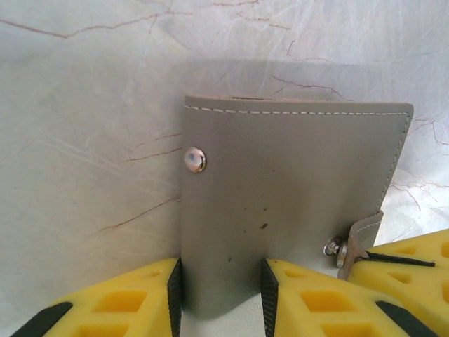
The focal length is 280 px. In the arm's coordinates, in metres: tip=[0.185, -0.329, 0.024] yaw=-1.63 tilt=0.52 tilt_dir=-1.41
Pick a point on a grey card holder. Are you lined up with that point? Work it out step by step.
Grey card holder: pixel (297, 171)
Spot straight below the gripper: (222, 273)
Error right in the image ≈ 0.019 m
Error up in the image ≈ 0.036 m
Image right, in the arm's axes = (cos(yaw), sin(yaw)) = (cos(-1.63), sin(-1.63)) = (-0.059, -0.998)
Image up, in the arm's axes = (-sin(yaw), cos(yaw)) = (0.998, -0.059)
Move = error right × image right + error up × image up = 0.019 × (-0.059, -0.998) + 0.036 × (0.998, -0.059) = (0.035, -0.021) m
Target = tip + move = (0.185, -0.329) + (0.035, -0.021) = (0.220, -0.350) m
Distance to move = √(0.035² + (-0.021)²) = 0.041 m
Lined up (within 0.02 m)? 0.041 ≥ 0.02, so no
